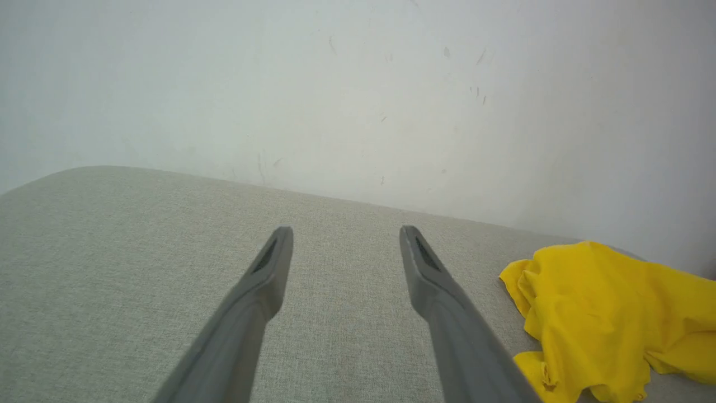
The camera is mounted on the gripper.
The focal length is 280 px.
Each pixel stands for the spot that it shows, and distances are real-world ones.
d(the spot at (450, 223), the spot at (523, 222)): 32.5 cm.
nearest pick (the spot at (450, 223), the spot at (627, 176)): The spot at (450, 223).
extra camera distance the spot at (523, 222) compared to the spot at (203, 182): 22.7 cm.
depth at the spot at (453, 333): 6.3 cm.
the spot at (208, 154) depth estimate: 57.7 cm.
